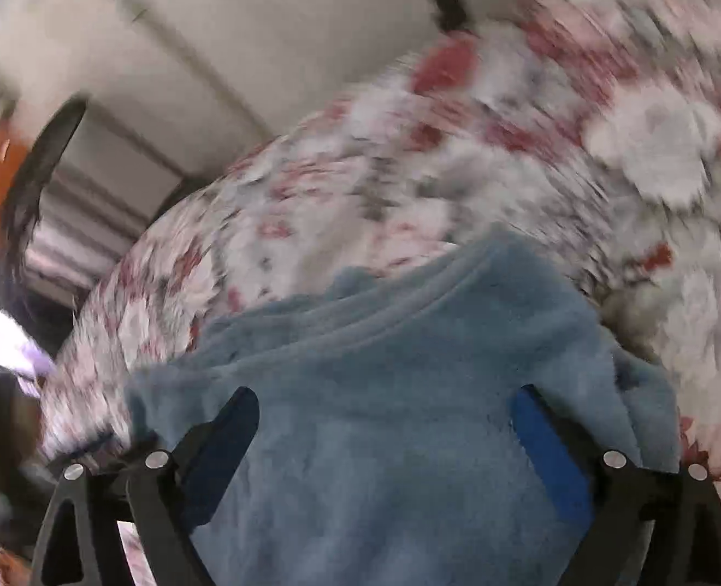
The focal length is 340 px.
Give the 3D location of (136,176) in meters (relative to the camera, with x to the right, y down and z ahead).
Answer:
(-0.635, -0.323, 0.749)

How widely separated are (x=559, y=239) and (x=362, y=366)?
117mm

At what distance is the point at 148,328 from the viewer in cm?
37.1

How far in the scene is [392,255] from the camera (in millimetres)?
209

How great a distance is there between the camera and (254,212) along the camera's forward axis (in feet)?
0.926

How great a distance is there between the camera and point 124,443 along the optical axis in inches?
13.02

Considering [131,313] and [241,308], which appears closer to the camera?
[241,308]

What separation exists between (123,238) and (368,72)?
93.5 cm

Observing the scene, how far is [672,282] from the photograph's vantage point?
0.102 m

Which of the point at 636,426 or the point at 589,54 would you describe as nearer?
the point at 636,426

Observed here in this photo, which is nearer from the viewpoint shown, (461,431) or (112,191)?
(461,431)

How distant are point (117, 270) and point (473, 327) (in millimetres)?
540

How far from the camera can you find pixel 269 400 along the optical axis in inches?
6.88

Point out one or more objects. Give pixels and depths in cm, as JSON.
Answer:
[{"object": "floral bedspread", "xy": [632, 155], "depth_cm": 12.9}, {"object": "blue fleece garment", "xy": [386, 417], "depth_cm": 14.2}]

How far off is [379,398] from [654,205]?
16.9 centimetres

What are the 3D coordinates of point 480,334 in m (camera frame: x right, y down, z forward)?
(0.049, 0.017, 0.130)

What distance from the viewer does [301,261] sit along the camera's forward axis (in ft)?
0.786

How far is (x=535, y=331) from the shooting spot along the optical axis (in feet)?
0.378
